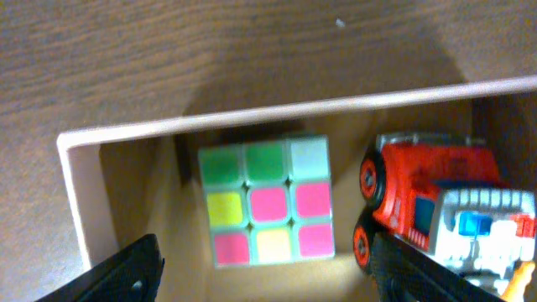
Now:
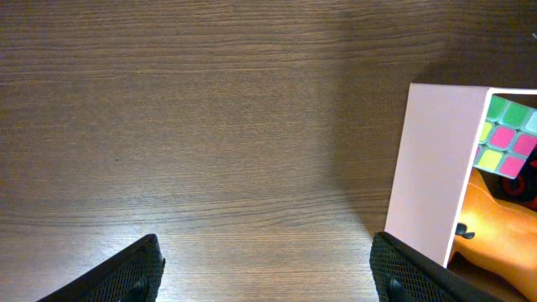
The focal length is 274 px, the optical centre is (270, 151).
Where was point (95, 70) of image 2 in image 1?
out of view
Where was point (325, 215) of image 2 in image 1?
out of view
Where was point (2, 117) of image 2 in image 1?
out of view
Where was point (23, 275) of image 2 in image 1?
out of view
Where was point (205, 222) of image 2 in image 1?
out of view
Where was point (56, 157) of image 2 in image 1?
out of view
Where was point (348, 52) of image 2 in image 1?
[78, 91]
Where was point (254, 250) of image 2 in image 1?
out of view
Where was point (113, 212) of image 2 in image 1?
out of view
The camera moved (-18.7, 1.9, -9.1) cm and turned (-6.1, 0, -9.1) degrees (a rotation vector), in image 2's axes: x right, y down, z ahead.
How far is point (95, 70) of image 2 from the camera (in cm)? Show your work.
Same point in image 1: out of view, so can't triangulate
Depth ≈ 26.7 cm
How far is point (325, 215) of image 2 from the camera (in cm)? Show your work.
Same point in image 1: out of view, so can't triangulate
Depth ≈ 30.0 cm
